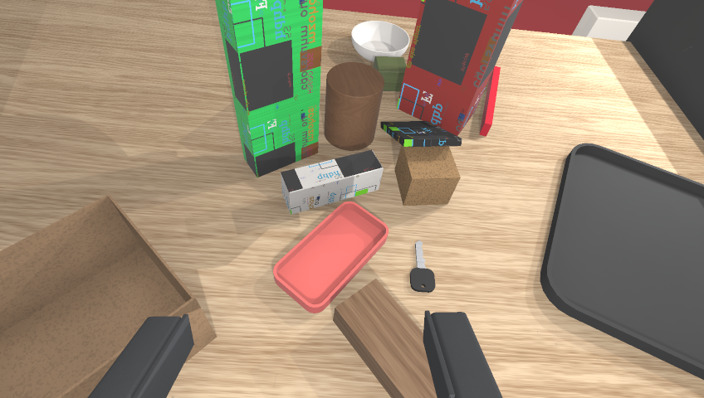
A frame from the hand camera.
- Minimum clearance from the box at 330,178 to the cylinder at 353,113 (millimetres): 36 mm
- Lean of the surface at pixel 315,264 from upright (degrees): 90 deg
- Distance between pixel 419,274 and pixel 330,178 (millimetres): 129 mm
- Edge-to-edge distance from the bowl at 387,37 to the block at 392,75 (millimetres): 13 mm
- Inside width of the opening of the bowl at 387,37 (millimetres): 86 mm
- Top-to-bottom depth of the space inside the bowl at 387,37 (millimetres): 25 mm
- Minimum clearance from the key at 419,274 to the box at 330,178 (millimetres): 77 mm
